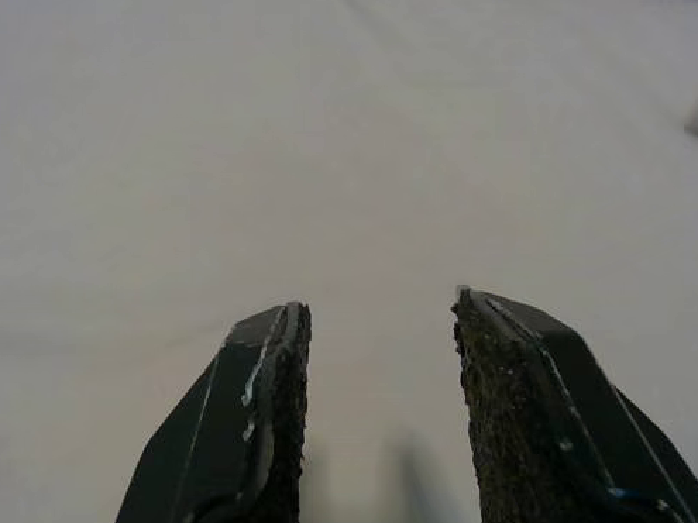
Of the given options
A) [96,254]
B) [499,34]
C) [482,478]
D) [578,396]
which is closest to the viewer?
[578,396]

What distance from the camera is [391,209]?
26.9 cm

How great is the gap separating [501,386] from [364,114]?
0.251 meters

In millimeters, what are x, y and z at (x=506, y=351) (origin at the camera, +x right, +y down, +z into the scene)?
(22, 13, 80)

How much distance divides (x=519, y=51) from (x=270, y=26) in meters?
0.163

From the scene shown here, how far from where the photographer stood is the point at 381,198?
10.80 inches

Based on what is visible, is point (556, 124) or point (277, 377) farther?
point (556, 124)

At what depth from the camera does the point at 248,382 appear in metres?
0.072

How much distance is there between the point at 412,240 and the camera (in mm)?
256

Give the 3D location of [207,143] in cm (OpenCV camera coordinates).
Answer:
(-7.9, -6.5, 31.3)

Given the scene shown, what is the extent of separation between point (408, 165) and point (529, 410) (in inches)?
8.82

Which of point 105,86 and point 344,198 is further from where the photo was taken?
point 105,86

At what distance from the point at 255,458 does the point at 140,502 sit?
13mm

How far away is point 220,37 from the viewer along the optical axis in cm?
38.0

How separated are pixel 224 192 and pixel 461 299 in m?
0.205

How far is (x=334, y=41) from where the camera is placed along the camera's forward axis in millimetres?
360

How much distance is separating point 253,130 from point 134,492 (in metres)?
0.273

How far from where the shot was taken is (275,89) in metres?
0.336

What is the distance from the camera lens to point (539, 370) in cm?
7.2

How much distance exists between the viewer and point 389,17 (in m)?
0.370

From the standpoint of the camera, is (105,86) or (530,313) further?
(105,86)

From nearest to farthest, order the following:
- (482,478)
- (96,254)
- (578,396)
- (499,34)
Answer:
(578,396) → (482,478) → (96,254) → (499,34)

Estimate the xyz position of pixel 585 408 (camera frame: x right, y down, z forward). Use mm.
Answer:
(27, 17, 67)
